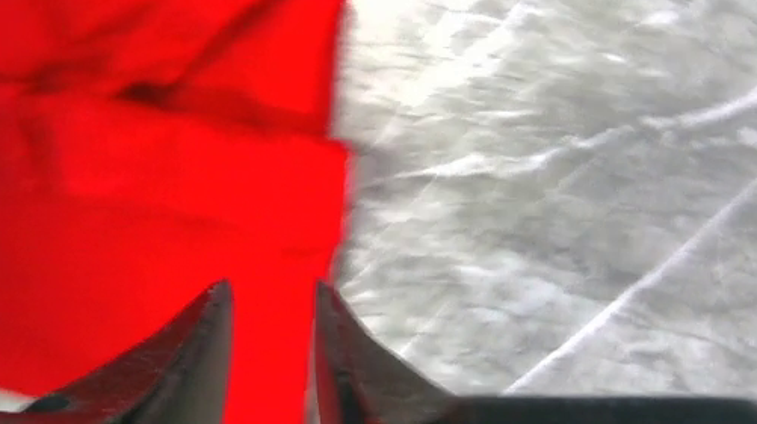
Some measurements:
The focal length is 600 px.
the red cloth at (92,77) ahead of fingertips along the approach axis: 11.0 centimetres
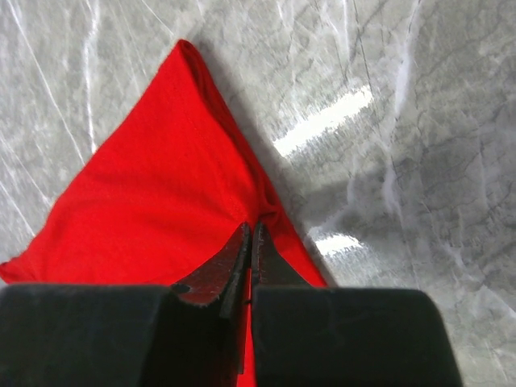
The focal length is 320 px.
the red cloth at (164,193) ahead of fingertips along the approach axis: 4.1 centimetres
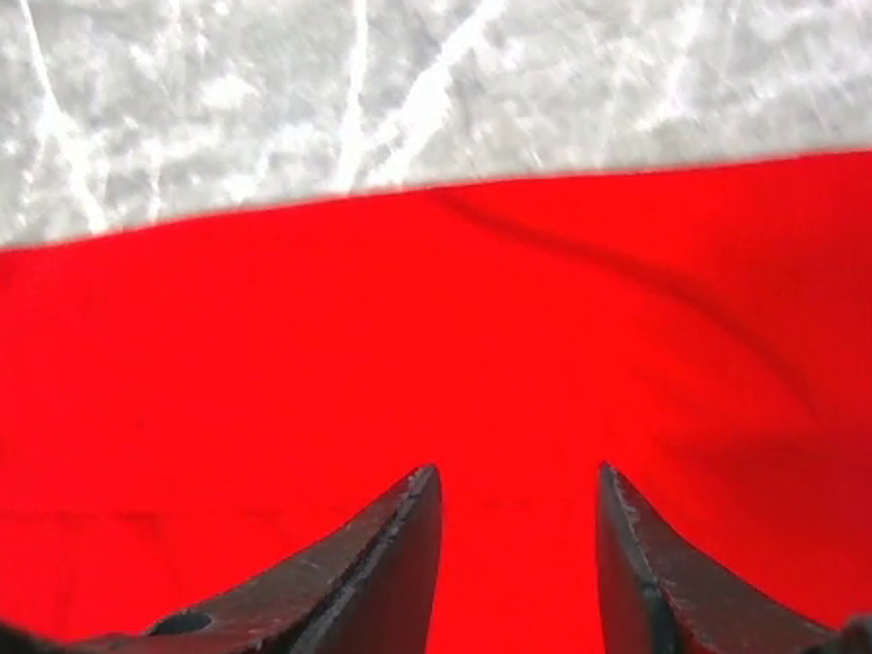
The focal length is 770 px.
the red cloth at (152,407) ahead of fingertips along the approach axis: 9.4 centimetres
